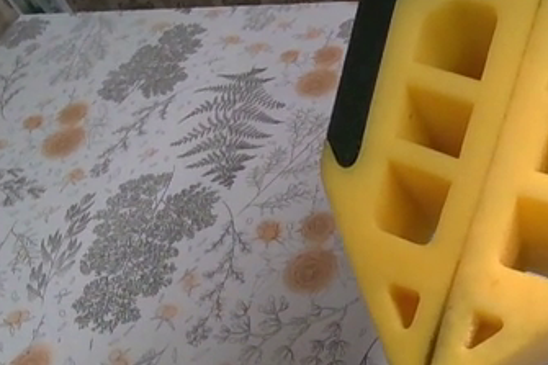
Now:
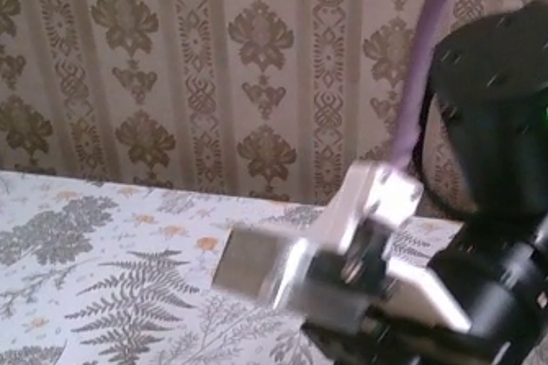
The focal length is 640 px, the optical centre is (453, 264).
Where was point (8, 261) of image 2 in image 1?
[119, 98]
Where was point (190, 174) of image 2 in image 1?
out of view
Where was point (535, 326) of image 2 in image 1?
moved
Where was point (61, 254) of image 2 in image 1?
[161, 86]
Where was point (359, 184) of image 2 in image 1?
moved
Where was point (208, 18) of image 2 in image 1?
out of view
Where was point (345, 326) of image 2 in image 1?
moved
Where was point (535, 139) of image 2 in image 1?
moved
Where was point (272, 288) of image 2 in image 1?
moved
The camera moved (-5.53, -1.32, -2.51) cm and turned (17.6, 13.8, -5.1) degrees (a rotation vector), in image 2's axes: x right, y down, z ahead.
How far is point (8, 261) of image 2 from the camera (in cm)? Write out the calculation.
Match in image 1: (119, 98)
Lens distortion: too large to triangulate
Estimated depth ≈ 56.9 cm
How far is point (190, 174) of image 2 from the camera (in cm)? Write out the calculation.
Match in image 1: out of view, so can't triangulate
Estimated depth ≈ 76.3 cm
